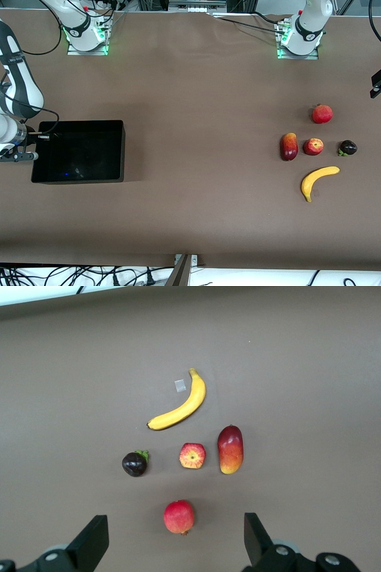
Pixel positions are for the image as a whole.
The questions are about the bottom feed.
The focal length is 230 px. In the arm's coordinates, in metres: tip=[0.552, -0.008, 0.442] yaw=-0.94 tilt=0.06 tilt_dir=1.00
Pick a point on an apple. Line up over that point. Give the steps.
Apple: at (192, 456)
Spot straight below the gripper: (191, 451)
Offset right in the picture ≈ 0.002 m
Offset up in the picture ≈ -0.013 m
Picture right, in the arm's axes = (cos(yaw), sin(yaw)) = (cos(-0.94), sin(-0.94)) = (0.590, -0.808)
Picture up, in the arm's axes = (-sin(yaw), cos(yaw)) = (0.808, 0.590)
Move = offset right × picture right + offset up × picture up = 0.002 × (0.590, -0.808) + (-0.013) × (0.808, 0.590) = (-0.009, -0.009) m
Goal = tip + move = (0.552, -0.008) + (-0.009, -0.009) = (0.543, -0.017) m
Distance to move = √((-0.009)² + (-0.009)²) = 0.013 m
Already lined up (within 0.02 m)? 0.013 < 0.02, so yes
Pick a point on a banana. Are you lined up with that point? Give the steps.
Banana: at (182, 406)
Spot straight below the gripper: (191, 451)
Offset right in the picture ≈ -0.022 m
Offset up in the picture ≈ 0.111 m
Picture right, in the arm's axes = (cos(yaw), sin(yaw)) = (cos(-0.94), sin(-0.94)) = (0.590, -0.808)
Picture up, in the arm's axes = (-sin(yaw), cos(yaw)) = (0.808, 0.590)
Move = offset right × picture right + offset up × picture up = -0.022 × (0.590, -0.808) + 0.111 × (0.808, 0.590) = (0.077, 0.083) m
Goal = tip + move = (0.552, -0.008) + (0.077, 0.083) = (0.629, 0.075) m
Distance to move = √(0.077² + 0.083²) = 0.113 m
Lined up (within 0.02 m)? 0.113 ≥ 0.02, so no
